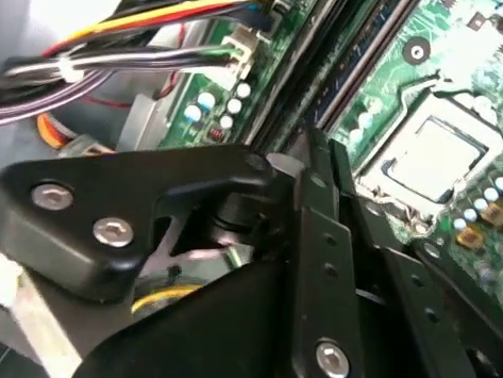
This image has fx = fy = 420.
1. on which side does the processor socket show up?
right
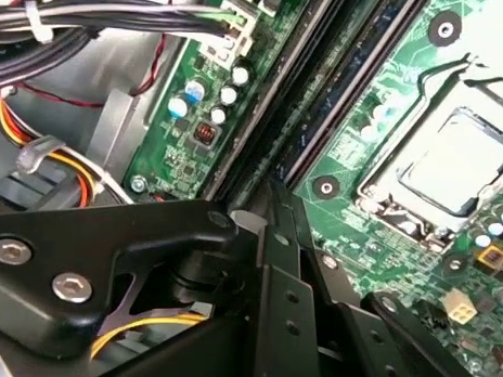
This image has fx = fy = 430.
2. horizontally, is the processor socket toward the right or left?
right
